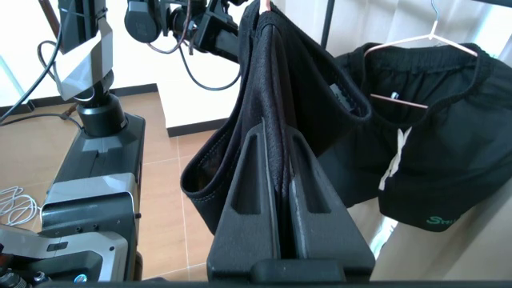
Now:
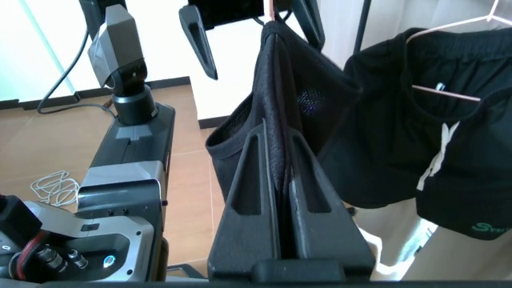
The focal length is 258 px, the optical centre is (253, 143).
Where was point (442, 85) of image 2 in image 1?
[396, 94]
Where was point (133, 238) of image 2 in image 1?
[106, 254]
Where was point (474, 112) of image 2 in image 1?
[423, 118]
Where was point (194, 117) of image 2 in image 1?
[162, 125]
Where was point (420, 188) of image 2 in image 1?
[381, 188]
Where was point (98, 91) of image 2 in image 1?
[54, 99]
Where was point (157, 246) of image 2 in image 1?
[131, 261]
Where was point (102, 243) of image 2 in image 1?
[71, 262]
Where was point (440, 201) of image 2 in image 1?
[399, 199]
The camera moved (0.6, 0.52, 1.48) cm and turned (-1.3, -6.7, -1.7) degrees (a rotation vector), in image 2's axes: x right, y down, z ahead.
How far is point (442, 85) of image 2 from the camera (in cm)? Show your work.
In image 1: (396, 94)
Lens distortion: small
Corrected for the turn = (396, 94) rotated by (1.3, 6.7, 1.7) degrees = (441, 89)
Disparity in y = 89 - 85 = 4 px, too small to triangulate
Depth: about 48.9 cm
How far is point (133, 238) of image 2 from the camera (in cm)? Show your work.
In image 1: (106, 254)
Lens distortion: small
Corrected for the turn = (106, 254) rotated by (1.3, 6.7, 1.7) degrees = (142, 237)
Disparity in x = 142 - 133 = 9 px, too small to triangulate
Depth: about 39.6 cm
